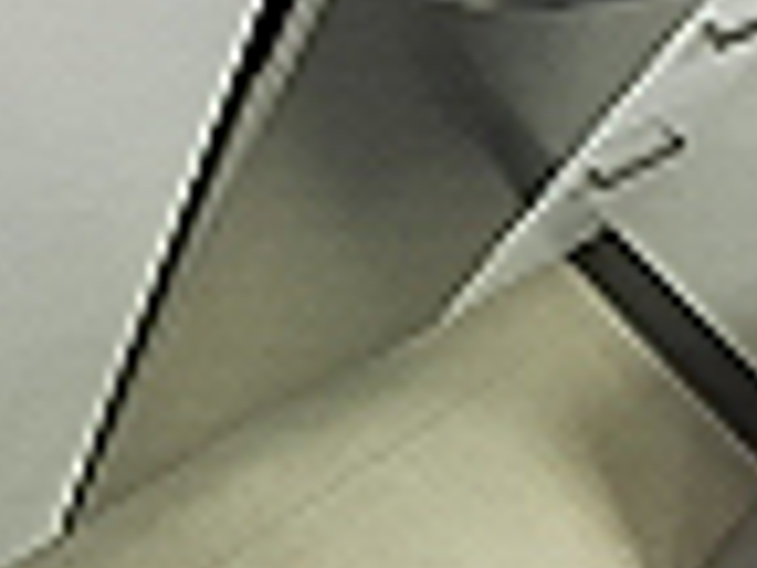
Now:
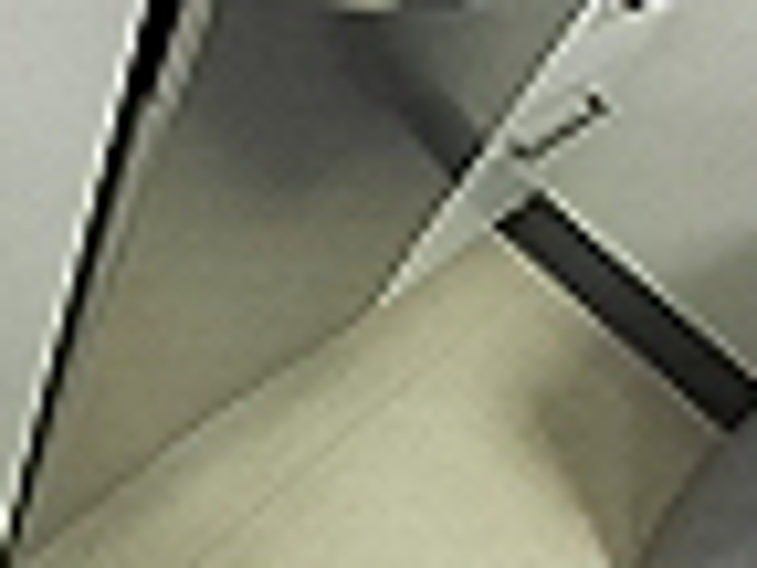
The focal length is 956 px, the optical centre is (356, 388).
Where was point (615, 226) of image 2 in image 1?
[684, 266]
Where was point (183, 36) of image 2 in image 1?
[299, 15]
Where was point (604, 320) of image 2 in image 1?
[667, 361]
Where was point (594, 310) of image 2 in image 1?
[657, 349]
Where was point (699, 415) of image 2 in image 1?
[753, 460]
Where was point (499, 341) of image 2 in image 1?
[559, 369]
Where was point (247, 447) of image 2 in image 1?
[304, 442]
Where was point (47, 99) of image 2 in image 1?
[173, 60]
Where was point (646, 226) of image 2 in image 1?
[716, 268]
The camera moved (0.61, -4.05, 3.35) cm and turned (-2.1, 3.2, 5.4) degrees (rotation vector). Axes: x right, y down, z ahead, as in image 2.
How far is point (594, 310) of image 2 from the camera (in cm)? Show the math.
In image 1: (657, 349)
Lens distortion: small
With the camera's turn undone = (657, 349) rotated by (2.1, -3.2, -5.4) degrees = (594, 289)
Disparity in y = 289 - 310 = -21 px
Pixels from centre = 289 - 388 = -99 px
Depth = (focal length * move down - pixels from centre * move ahead) / disparity = (956 * (-4.05) - (-99) * 3.35) / (-21) = (-3871.8 - (-331.65)) / (-21) = -3540.15 / (-21) = 168.6 cm
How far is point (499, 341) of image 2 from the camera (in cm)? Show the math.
In image 1: (559, 369)
Lens distortion: small
With the camera's turn undone = (559, 369) rotated by (2.1, -3.2, -5.4) degrees = (500, 318)
Disparity in y = 318 - 341 = -23 px
Pixels from centre = 318 - 388 = -70 px
Depth = (focal length * move down - pixels from centre * move ahead) / disparity = (956 * (-4.05) - (-70) * 3.35) / (-23) = (-3871.8 - (-234.5)) / (-23) = -3637.3 / (-23) = 158.1 cm
